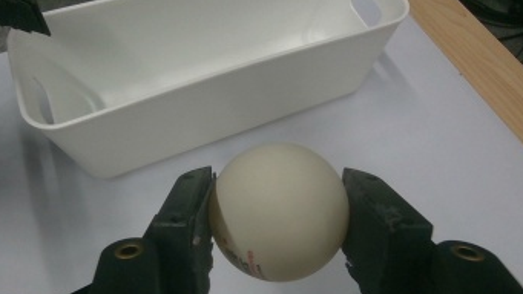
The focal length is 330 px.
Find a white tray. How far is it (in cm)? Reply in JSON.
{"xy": [163, 71], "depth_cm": 31.6}
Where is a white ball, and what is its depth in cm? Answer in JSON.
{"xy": [278, 198], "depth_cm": 7.1}
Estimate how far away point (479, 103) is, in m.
0.330
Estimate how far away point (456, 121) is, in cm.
32.0
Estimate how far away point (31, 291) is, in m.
0.245
